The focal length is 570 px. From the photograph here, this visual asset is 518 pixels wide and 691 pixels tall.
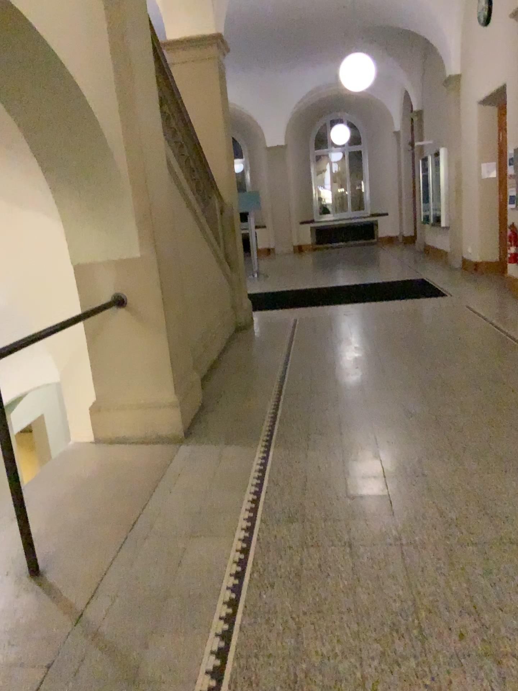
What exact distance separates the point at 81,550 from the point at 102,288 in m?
1.66

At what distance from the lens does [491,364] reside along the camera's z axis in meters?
4.60

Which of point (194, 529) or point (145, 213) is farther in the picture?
point (145, 213)

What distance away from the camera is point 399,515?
253 cm

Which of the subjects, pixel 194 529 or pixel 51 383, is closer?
pixel 194 529

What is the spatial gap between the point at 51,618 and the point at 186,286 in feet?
9.59

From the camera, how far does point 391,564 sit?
2.20 meters

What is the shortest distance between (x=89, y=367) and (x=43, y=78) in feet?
5.74

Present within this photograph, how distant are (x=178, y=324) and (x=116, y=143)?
4.14ft

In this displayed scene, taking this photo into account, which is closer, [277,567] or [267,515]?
[277,567]

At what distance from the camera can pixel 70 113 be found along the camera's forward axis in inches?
116

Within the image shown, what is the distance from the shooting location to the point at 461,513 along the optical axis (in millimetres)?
2514

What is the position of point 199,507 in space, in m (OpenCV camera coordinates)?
(-0.28, 0.82, 2.76)

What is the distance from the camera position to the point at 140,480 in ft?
10.2

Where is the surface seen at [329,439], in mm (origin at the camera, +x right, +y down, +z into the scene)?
(423, 605, 3402)

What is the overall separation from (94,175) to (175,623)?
7.88 feet

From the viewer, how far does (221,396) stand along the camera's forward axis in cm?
437

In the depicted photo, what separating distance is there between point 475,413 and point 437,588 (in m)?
1.80

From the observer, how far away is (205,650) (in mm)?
1855

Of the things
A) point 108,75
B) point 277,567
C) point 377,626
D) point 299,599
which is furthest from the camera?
point 108,75

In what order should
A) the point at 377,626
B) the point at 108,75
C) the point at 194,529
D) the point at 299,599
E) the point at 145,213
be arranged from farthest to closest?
the point at 145,213 > the point at 108,75 > the point at 194,529 > the point at 299,599 > the point at 377,626

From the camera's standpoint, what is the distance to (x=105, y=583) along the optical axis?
7.36 ft

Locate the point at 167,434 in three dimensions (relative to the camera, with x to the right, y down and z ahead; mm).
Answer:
(-582, 621, 3691)
